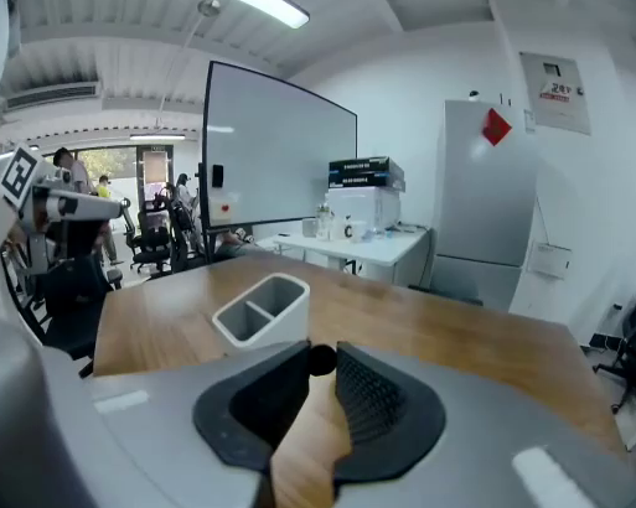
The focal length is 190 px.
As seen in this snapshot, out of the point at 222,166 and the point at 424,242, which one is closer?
the point at 222,166

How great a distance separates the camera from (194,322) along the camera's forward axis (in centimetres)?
31.9

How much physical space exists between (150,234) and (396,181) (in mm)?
2787

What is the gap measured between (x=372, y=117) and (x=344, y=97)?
1.531ft

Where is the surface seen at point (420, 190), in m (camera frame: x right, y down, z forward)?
(0.864, -0.537, 1.405)

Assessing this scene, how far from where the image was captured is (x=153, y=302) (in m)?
0.369

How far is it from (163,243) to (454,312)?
115.36 inches

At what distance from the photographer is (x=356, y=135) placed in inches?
56.32

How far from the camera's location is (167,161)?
12.171ft

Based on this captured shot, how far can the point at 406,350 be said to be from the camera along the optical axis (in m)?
0.253

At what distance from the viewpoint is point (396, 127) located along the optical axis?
55.68 inches

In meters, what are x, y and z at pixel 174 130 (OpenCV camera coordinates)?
(-3.579, -3.025, 3.463)

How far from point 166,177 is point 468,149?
18.672ft

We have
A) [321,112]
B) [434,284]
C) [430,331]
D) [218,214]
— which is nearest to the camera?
[430,331]

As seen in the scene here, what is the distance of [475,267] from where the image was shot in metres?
0.827

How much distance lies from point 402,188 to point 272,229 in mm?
2388

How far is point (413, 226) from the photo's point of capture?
1325 mm

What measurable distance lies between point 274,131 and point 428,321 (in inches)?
45.51

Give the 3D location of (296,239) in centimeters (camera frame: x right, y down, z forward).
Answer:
(-10.8, -7.3, 95.2)

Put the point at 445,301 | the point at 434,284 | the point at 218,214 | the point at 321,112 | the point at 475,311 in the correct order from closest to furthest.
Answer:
1. the point at 475,311
2. the point at 445,301
3. the point at 218,214
4. the point at 434,284
5. the point at 321,112

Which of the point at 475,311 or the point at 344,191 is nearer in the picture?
the point at 475,311

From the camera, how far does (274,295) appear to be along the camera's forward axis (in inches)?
12.68

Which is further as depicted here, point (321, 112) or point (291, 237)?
point (321, 112)
